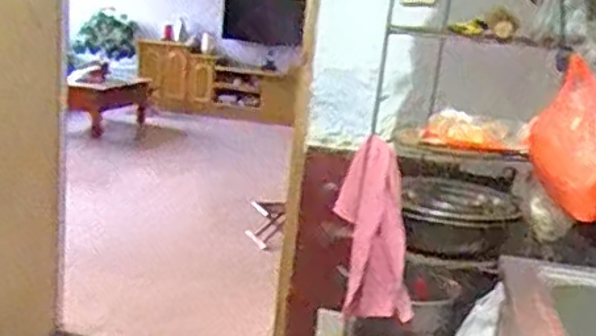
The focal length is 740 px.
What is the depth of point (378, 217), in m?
1.664
